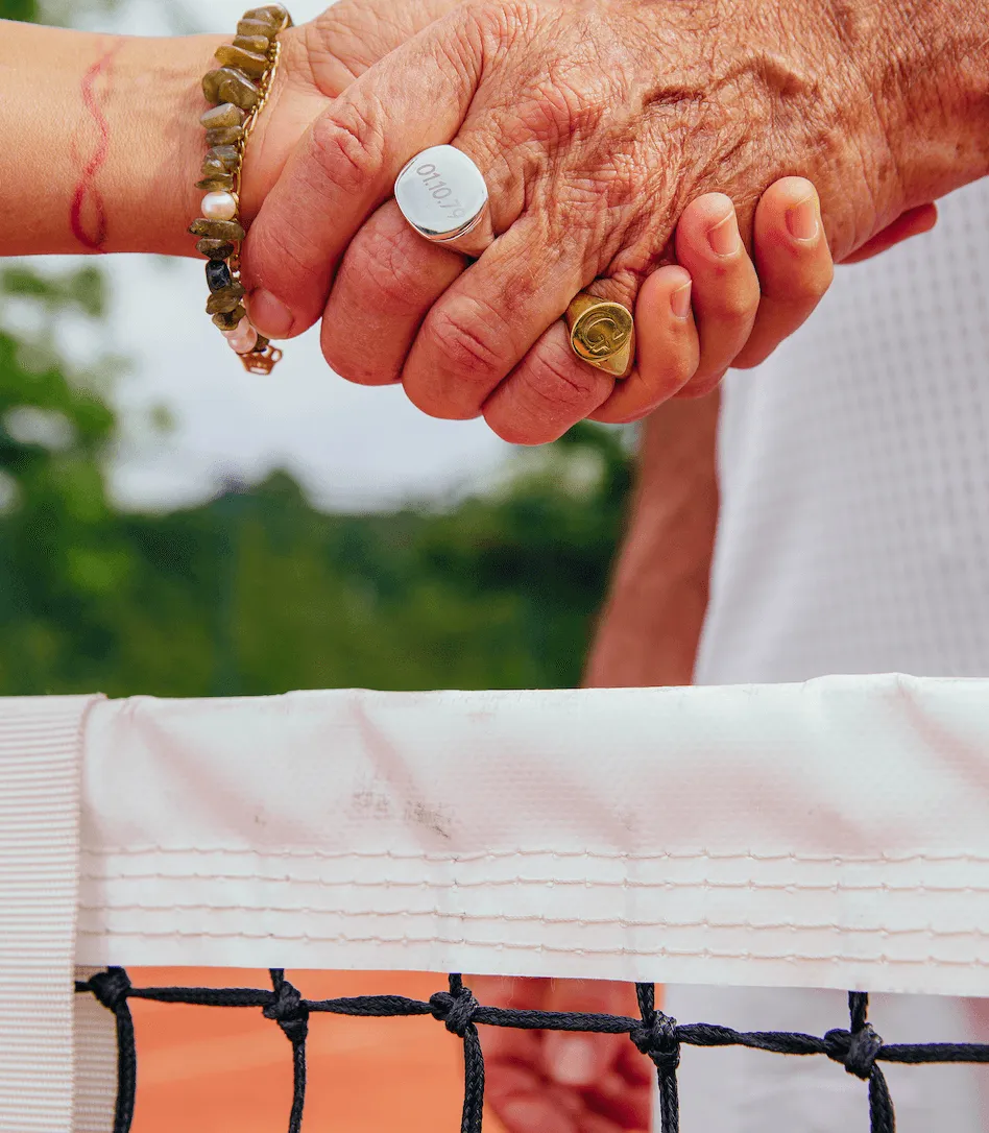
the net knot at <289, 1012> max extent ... 1.2 cm.
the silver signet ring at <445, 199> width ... 1.9 cm.
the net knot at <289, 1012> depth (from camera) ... 34.0 cm.
